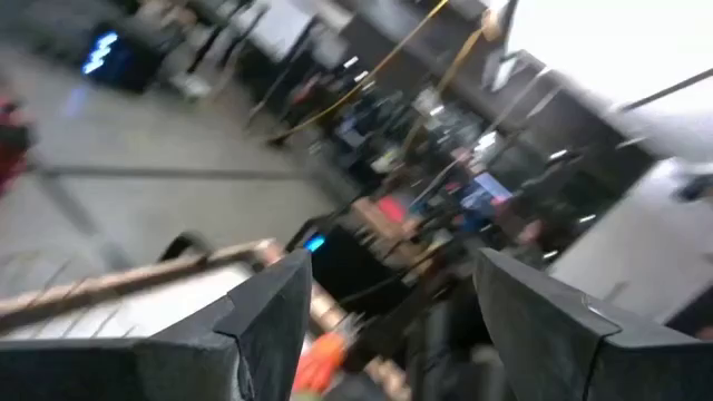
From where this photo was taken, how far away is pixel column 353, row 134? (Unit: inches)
193

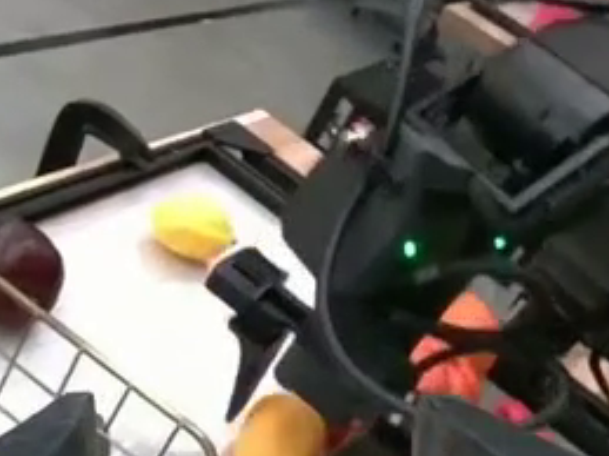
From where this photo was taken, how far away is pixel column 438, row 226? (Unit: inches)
14

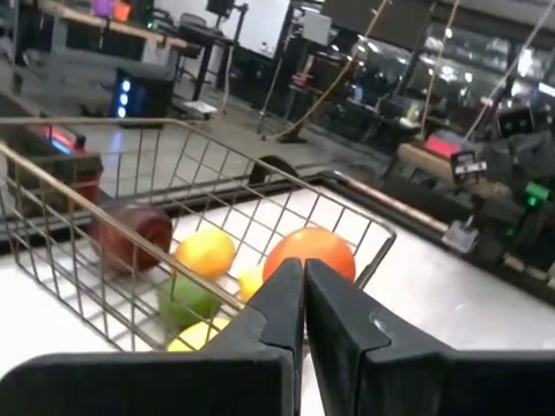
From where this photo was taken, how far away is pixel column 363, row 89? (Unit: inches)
186

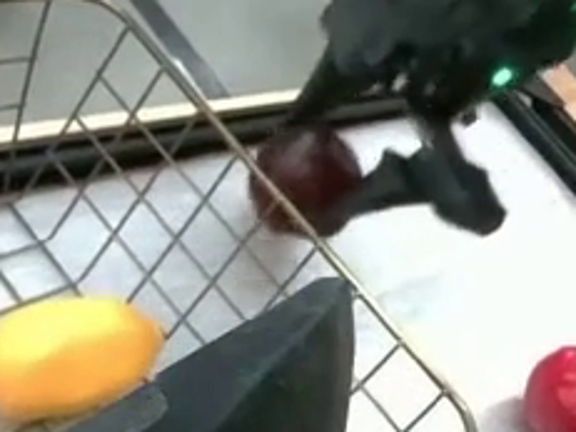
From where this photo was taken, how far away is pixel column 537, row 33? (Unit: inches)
15

